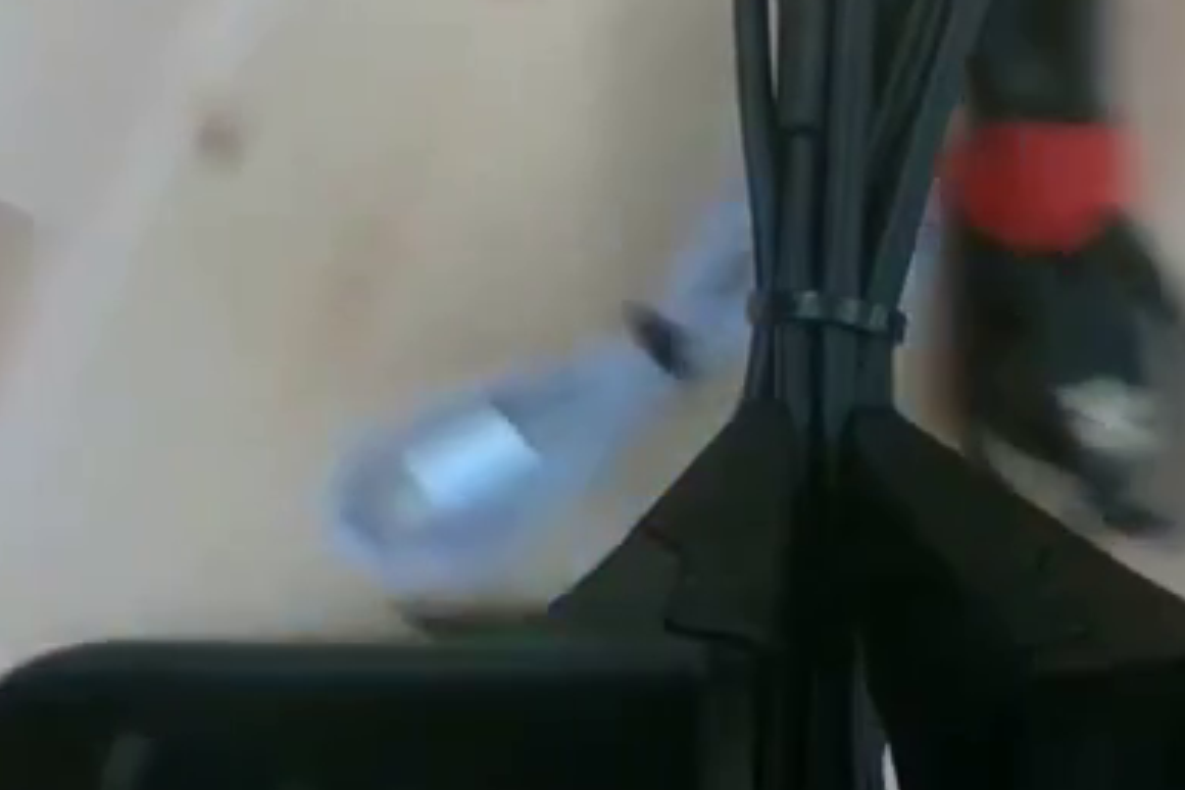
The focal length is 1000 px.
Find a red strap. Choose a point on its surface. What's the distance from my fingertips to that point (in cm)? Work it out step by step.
Where the fingertips would meet: at (820, 442), depth ≈ 10.9 cm
Red strap: at (1036, 173), depth ≈ 15.5 cm
Forward = object depth - fingertip depth = 15.5 - 10.9 = 4.6 cm
Right of the fingertips ≈ 3.8 cm
Down from the fingertips ≈ -3.4 cm
Distance = √(forward² + right² + down²) = √(4.6² + 3.8² + (-3.4)²) = 6.9 cm
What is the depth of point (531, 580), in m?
0.18
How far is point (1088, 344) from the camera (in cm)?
16.3
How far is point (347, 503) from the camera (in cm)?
17.3
